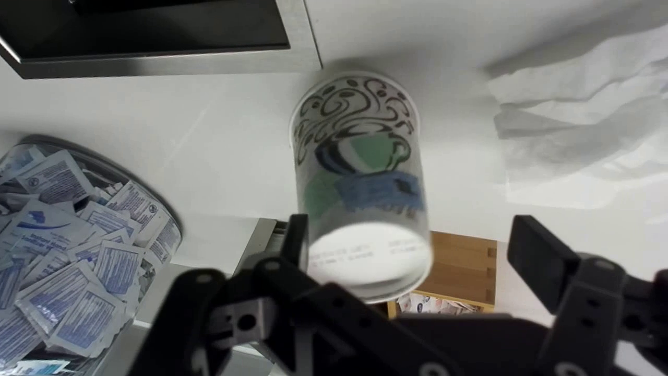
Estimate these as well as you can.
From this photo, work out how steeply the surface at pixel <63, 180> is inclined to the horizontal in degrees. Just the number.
78
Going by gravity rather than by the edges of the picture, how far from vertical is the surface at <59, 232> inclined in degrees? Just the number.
3
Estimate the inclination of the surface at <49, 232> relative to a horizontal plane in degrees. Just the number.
86
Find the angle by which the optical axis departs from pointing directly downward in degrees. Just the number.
54
